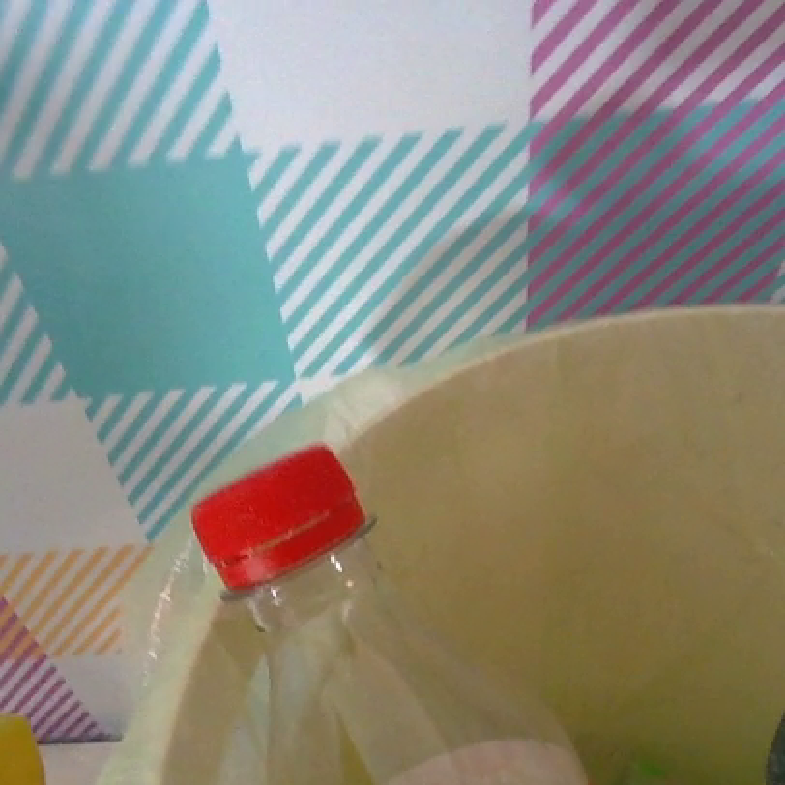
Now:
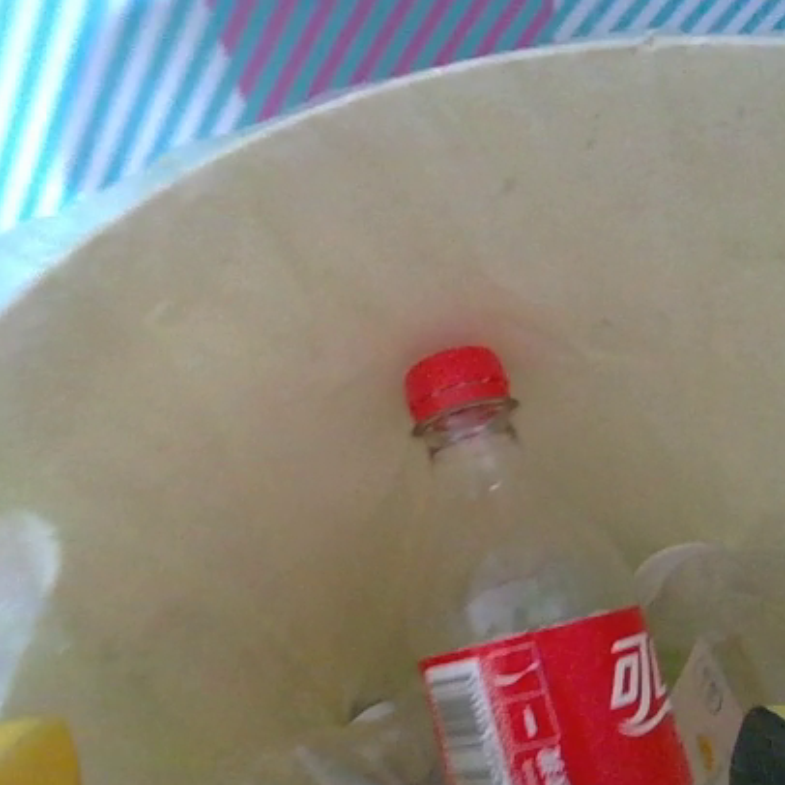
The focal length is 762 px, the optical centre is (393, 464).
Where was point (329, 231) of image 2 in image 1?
[596, 407]
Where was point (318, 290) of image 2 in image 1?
[572, 451]
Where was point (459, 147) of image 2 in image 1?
[712, 364]
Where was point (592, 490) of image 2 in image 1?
[731, 671]
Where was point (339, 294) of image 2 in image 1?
[585, 457]
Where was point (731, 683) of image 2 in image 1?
out of view
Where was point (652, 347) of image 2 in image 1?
out of view
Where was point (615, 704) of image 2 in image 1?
out of view
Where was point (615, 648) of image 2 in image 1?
out of view
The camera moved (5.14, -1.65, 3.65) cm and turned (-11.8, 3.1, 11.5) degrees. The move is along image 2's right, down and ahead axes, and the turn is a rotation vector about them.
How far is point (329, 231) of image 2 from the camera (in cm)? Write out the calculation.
In image 1: (596, 407)
Lens distortion: small
With the camera's turn undone = (596, 407) rotated by (11.8, -3.1, -11.5) degrees = (528, 210)
Parallax in x = 528 - 329 = 199 px
Pixels from centre = 528 - 393 = 135 px
Depth = (focal length · move right - pixels from centre · move ahead) / parallax = (762 · 5.14 - 135 · 3.65) / 199 = (3916.68 - 492.75) / 199 = 3423.93 / 199 = 17.2 cm
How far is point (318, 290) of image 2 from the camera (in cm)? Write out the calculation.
In image 1: (572, 451)
Lens distortion: small
With the camera's turn undone = (572, 451) rotated by (11.8, -3.1, -11.5) degrees = (512, 261)
Parallax in x = 512 - 318 = 194 px
Pixels from centre = 512 - 393 = 119 px
Depth = (focal length · move right - pixels from centre · move ahead) / parallax = (762 · 5.14 - 119 · 3.65) / 194 = (3916.68 - 434.35) / 194 = 3482.33 / 194 = 18.0 cm
